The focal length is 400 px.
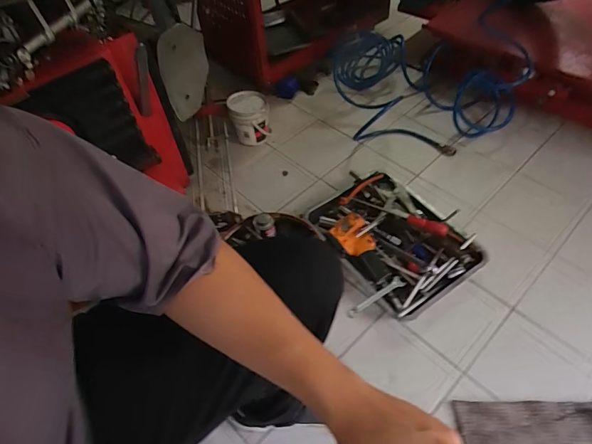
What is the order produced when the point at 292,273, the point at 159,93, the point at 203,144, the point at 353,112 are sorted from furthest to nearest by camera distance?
the point at 353,112, the point at 203,144, the point at 159,93, the point at 292,273

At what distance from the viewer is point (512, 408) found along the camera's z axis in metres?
0.752

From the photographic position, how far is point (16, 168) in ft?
0.735

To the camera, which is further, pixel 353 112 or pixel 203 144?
pixel 353 112

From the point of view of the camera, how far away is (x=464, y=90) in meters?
1.156

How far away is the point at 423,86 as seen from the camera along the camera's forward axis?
146.3 cm

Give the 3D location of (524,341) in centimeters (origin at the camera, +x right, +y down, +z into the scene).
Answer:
(47.7, 24.8, 83.1)

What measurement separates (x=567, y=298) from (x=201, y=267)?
883mm

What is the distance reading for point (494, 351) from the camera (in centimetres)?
82.1

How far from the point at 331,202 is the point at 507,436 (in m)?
0.617

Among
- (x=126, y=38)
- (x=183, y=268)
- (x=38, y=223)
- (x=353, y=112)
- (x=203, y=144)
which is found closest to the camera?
(x=38, y=223)

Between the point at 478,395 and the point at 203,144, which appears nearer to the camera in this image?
the point at 478,395

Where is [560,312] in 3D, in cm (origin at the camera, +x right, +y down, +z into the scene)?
(57.6, 19.6, 87.0)

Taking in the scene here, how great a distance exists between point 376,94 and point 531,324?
0.883 m

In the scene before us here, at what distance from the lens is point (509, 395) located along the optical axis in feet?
2.520

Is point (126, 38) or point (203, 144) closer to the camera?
point (126, 38)

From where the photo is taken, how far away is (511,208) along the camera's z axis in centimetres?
105.5

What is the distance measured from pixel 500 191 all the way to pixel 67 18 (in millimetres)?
1048

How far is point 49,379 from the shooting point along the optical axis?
0.261m

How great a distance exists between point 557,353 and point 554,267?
22.0 cm

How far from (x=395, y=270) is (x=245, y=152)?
23.49 inches

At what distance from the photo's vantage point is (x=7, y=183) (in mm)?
217

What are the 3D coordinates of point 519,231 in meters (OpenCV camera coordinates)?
(0.564, 0.024, 1.005)
